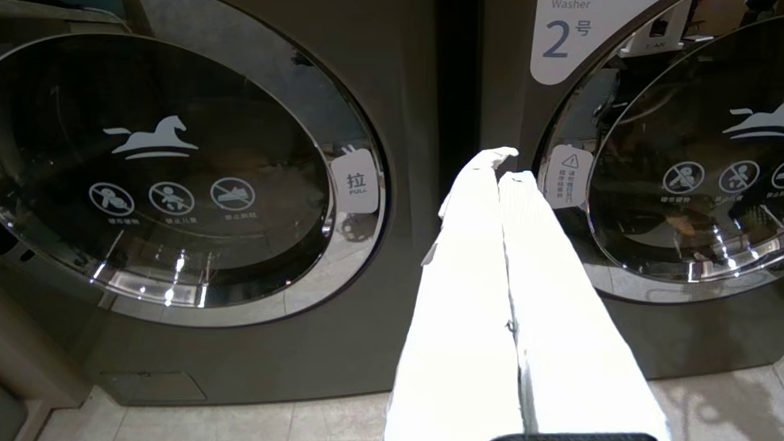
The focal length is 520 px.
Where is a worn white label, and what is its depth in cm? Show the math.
Position in the image: (355, 175)
Edge pixels: (336, 186), (378, 178)
Span in the image = √((378 - 336)² + (186 - 178)²) = 43 px
True span ≈ 5.5 cm
Distance = focal length × true span / span in the image = 520 × 5.5 / 43 = 66.5 cm
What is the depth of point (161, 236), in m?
0.722
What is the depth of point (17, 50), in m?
0.526
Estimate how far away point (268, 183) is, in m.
0.675
